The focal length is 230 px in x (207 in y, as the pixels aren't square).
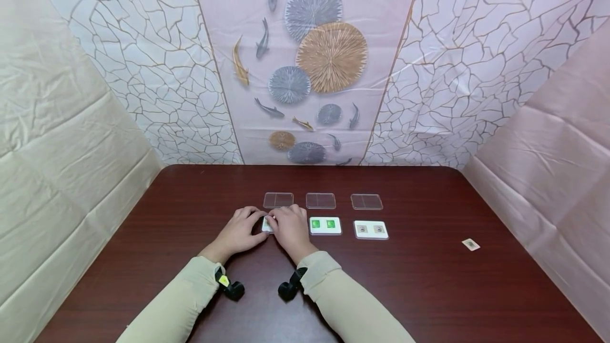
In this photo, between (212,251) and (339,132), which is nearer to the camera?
(212,251)

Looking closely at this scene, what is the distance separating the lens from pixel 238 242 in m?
0.502

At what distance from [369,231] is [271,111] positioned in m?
0.422

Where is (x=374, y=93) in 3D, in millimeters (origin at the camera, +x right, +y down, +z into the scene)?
(179, -208, 555)

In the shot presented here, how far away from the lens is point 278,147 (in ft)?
2.321

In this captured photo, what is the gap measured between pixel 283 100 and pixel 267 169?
30.1 cm

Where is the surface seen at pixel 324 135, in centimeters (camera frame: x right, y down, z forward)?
(6.9, -11.1, 65.7)

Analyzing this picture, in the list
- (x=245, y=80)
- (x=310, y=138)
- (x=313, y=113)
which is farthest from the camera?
(x=310, y=138)

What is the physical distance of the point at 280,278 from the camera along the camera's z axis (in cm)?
49.3

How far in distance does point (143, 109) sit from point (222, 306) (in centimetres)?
56.7

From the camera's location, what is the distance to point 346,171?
2.549 ft

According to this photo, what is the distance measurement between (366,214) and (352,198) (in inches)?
2.75

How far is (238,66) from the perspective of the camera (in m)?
0.511

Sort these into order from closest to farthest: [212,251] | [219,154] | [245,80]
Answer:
1. [212,251]
2. [245,80]
3. [219,154]

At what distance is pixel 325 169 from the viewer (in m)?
0.790

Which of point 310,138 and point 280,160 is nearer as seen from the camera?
point 310,138

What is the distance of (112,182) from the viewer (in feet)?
1.826

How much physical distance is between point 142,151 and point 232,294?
1.730 feet

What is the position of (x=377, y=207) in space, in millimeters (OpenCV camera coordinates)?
(216, 112, 640)

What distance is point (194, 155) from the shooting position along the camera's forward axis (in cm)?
75.7

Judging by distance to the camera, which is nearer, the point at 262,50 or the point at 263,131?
the point at 262,50

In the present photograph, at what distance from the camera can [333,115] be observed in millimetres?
607

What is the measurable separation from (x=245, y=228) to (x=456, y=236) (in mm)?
516
